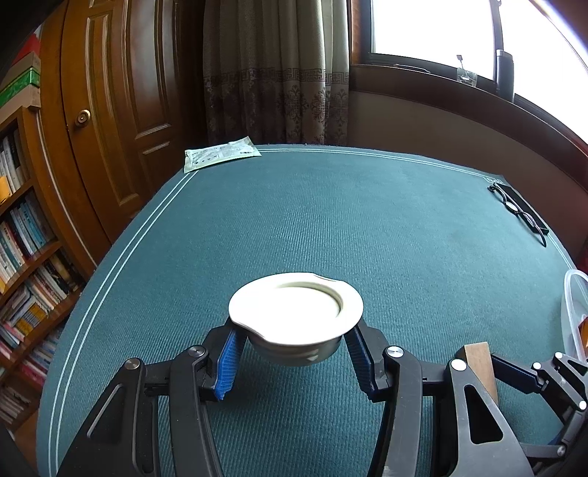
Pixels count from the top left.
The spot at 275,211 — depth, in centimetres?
roughly 26.0 cm

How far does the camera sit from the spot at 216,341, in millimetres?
roughly 83 mm

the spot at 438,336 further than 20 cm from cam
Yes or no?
no

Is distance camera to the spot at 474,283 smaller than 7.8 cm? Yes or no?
no

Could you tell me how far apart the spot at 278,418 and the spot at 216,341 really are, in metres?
roughly 0.071 m

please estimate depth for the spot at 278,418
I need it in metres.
roughly 0.107 m

